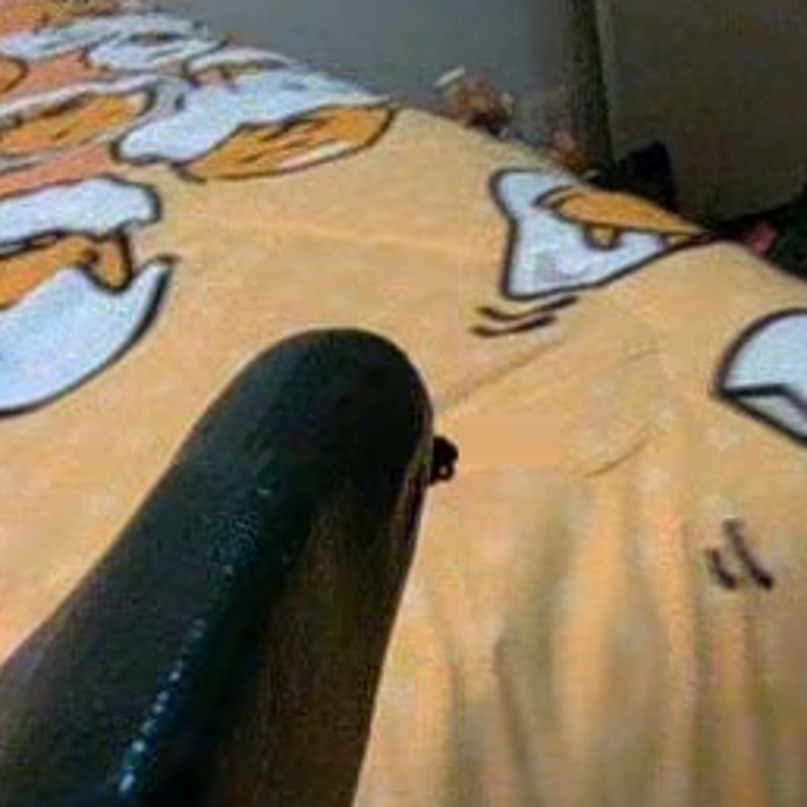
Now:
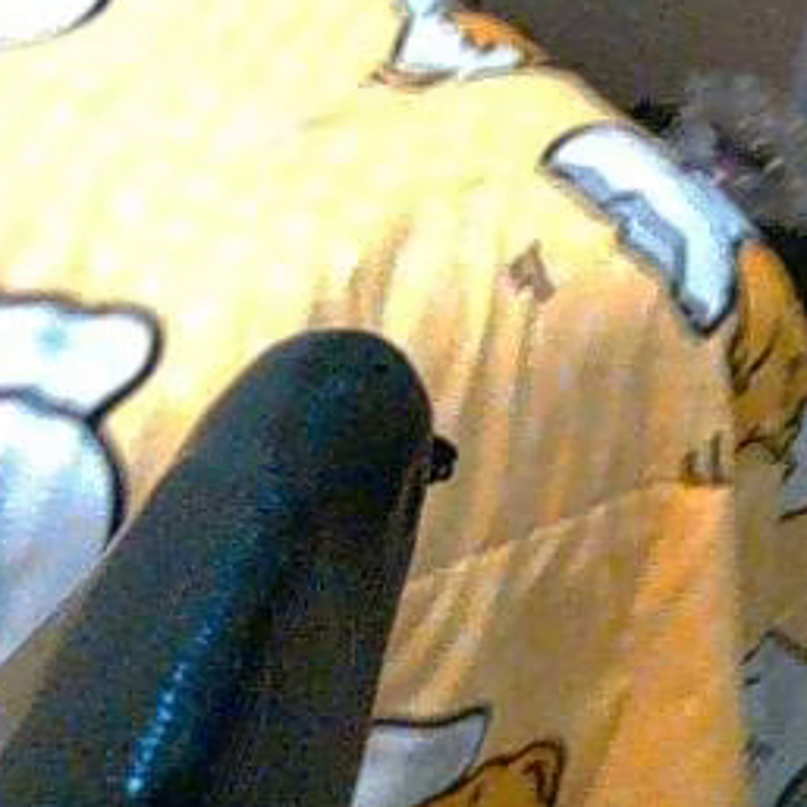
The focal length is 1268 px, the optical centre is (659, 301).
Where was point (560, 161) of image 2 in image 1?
[739, 385]
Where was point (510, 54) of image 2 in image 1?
[643, 243]
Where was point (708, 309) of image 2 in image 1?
out of view
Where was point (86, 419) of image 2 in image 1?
out of view
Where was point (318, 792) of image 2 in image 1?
on the gripper
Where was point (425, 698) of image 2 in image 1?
out of view
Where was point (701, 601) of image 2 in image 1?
out of view
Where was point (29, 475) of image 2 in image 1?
out of view
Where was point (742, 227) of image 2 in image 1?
out of view
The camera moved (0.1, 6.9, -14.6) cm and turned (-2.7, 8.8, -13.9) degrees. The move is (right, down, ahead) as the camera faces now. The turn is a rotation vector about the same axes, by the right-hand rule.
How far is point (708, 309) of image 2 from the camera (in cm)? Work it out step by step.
Match in image 1: out of view, so can't triangulate
Depth ≈ 59.0 cm
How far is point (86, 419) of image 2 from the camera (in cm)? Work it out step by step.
Match in image 1: out of view, so can't triangulate
Depth ≈ 41.8 cm
